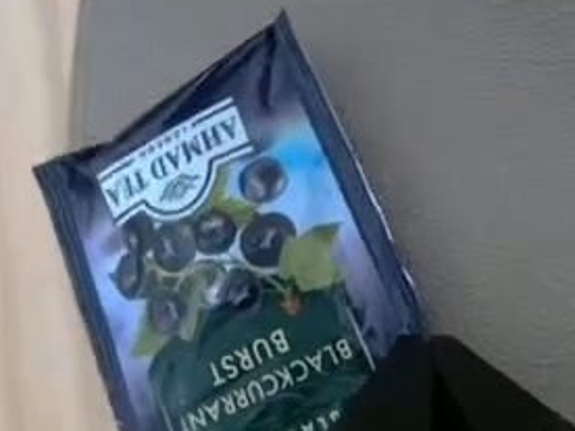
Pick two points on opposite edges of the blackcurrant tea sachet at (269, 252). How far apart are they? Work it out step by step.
Physical size ≈ 5.8 cm
Edge pixels: (91, 335), (376, 204)
Apparent size = √((376 - 91)² + (335 - 204)²) = 314 px
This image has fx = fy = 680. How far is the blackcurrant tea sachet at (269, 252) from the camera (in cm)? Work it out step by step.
Distance = focal length × physical size / apparent size = 680 × 5.8 / 314 = 12.6 cm
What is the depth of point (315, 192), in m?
0.12
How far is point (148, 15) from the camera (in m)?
0.15
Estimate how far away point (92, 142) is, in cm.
14.3
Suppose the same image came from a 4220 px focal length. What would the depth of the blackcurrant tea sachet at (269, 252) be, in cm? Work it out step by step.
Distance = focal length × physical size / apparent size = 4220 × 5.8 / 314 = 77.9 cm
